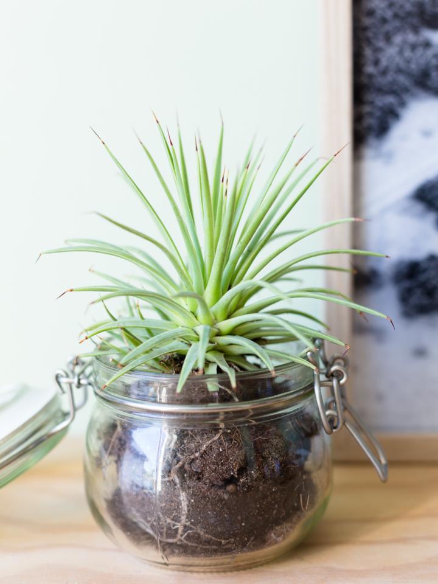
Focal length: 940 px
Q1. Set the gripper width for the agave plant near (215, 271): how wide is it?
A1. 13.6 centimeters

Q2. Measure the width of the glass jar near (207, 465) from the image.
A2. 10.1 centimeters

Q3. Distance of the glass jar near (207, 465) from the lens?
A3. 37.7 centimeters

Q4. Could you work out the distance between the metal clasp near (342, 406) and the agave plant near (215, 271)?
A4. 8.9 centimeters

Q5. Can you estimate how long the jar rim is?
A5. 8.9 centimeters

